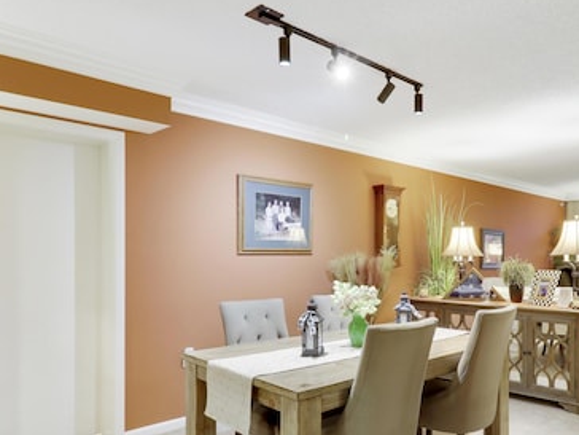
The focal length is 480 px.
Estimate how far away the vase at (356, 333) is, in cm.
279.3
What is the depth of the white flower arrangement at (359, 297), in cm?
267.4
